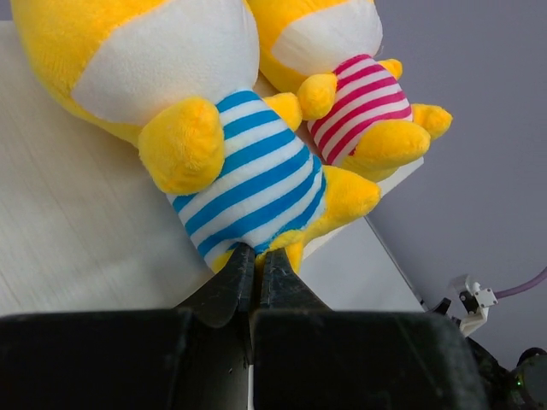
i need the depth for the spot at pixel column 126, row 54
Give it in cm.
11.0
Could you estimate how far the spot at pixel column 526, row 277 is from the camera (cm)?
69.0
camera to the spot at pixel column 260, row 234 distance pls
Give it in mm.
129
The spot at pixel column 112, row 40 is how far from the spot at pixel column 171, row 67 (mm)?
19
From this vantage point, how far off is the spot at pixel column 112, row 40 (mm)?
107
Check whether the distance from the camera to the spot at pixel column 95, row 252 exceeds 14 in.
Nope.
